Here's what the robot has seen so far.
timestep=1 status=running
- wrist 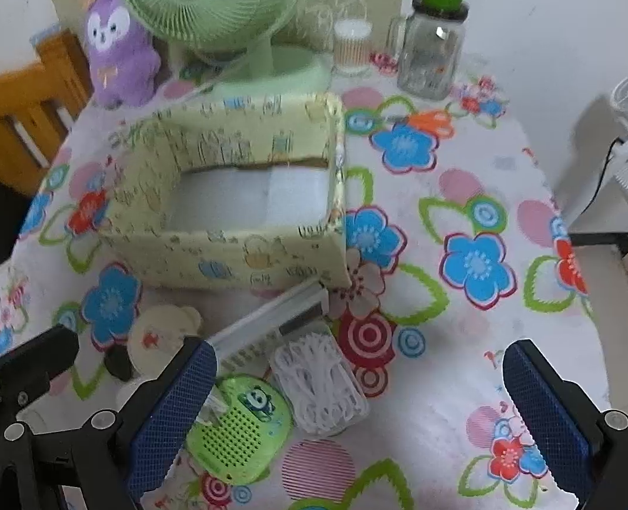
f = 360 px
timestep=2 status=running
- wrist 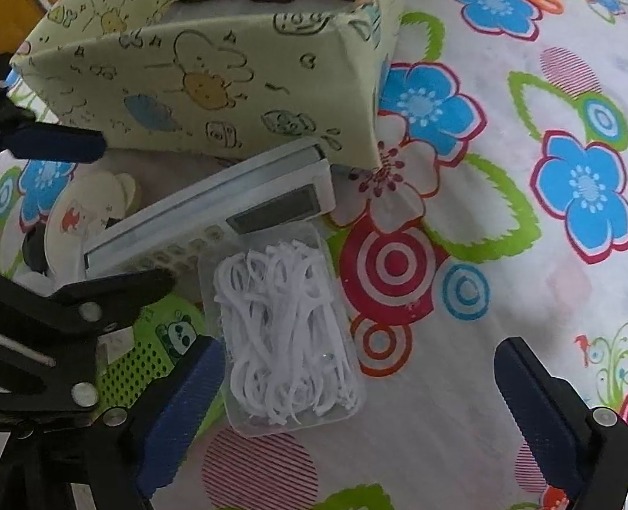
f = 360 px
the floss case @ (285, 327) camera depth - 15.1 cm
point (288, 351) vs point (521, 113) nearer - point (288, 351)
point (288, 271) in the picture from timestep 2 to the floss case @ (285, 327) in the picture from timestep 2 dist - 2.4 cm
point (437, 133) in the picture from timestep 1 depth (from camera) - 41.6 cm
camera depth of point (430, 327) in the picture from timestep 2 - 15.8 cm
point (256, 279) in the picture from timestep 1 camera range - 30.0 cm
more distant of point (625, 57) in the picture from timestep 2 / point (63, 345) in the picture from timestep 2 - point (625, 57) in the picture from timestep 2
